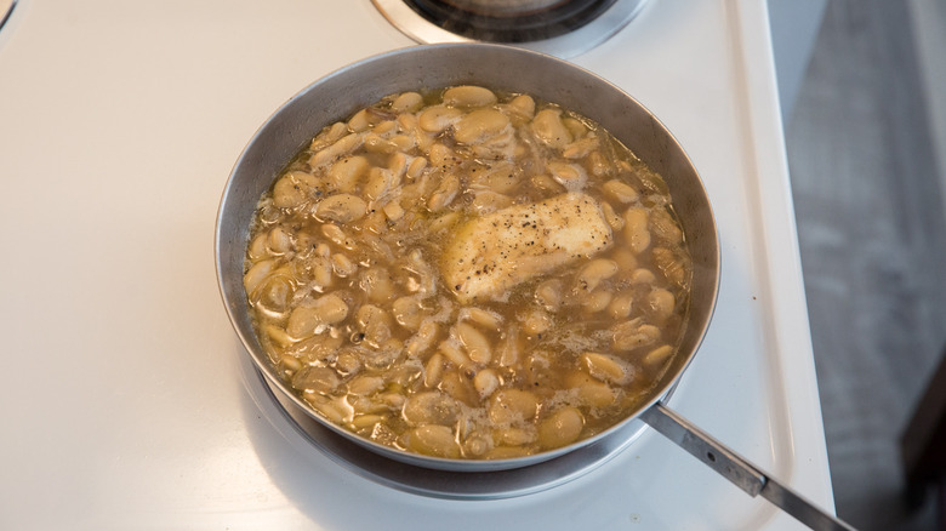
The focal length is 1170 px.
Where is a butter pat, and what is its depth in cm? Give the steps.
Location: (522, 245)
Endpoints: (442, 273), (603, 215)
Size in pixels = sqrt((603 - 442)^2 + (273 - 215)^2) = 171 px
True size: about 9.0 cm
Distance = focal length * true size / size in pixels = 1170 * 9.0 / 171 = 61.6 cm
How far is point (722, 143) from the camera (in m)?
0.667
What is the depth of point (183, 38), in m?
0.695
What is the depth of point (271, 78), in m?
0.684
